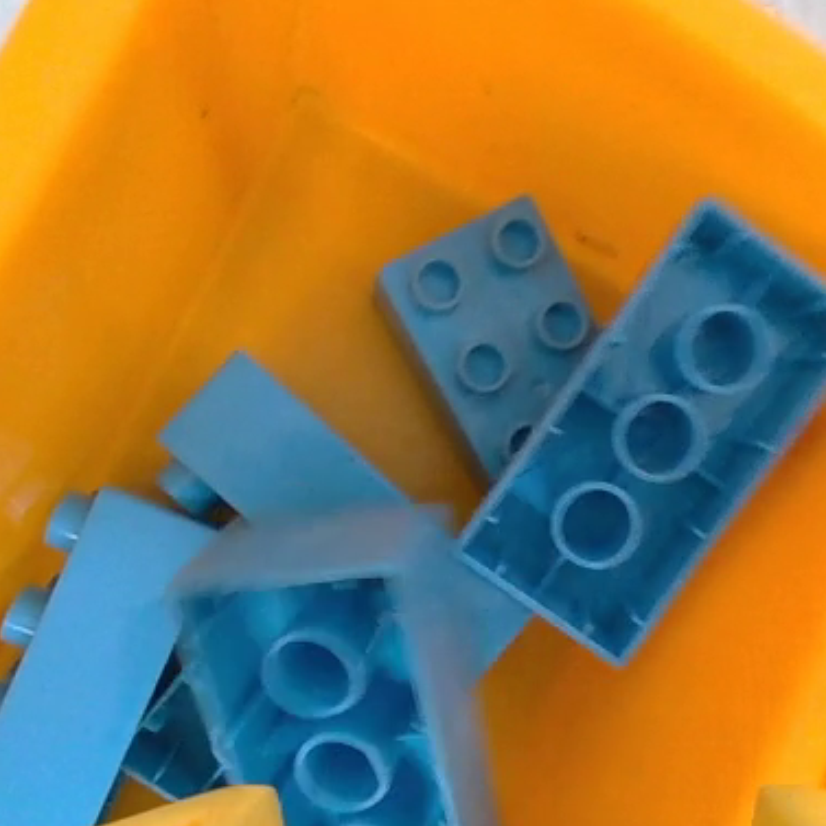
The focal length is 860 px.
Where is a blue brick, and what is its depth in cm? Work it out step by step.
Position in the image: (715, 362)
Edge pixels: (534, 608), (792, 259)
Apparent span = √((792 - 534)² + (608 - 259)²) = 434 px
True span ≈ 6.4 cm
Depth = focal length × true span / apparent span = 860 × 6.4 / 434 = 12.7 cm
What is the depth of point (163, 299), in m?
0.142
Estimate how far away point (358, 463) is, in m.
0.135
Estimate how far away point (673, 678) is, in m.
0.134
